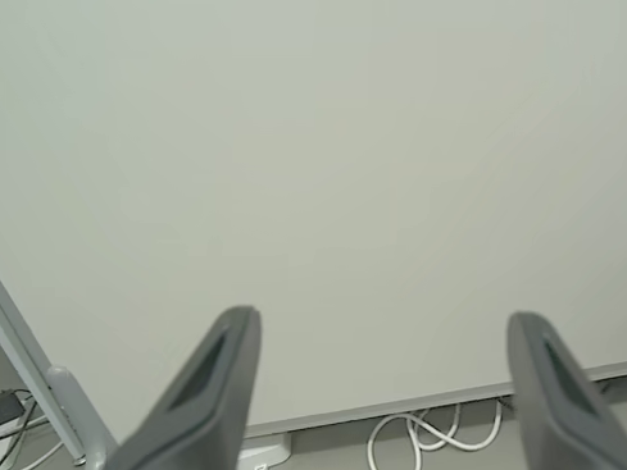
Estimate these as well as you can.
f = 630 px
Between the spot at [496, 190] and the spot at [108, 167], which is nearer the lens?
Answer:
The spot at [496, 190].
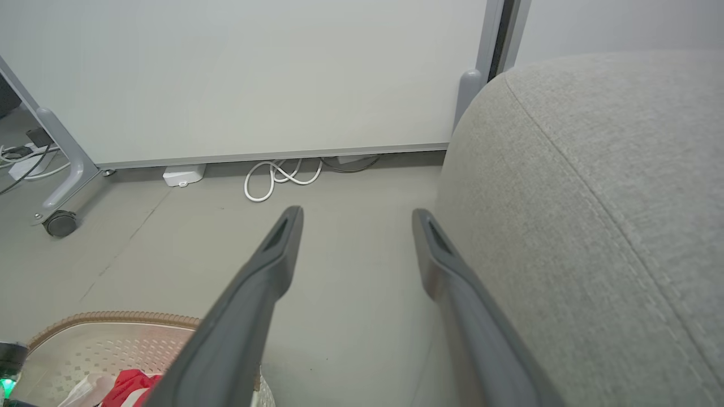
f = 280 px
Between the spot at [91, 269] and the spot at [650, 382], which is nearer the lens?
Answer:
The spot at [650, 382].
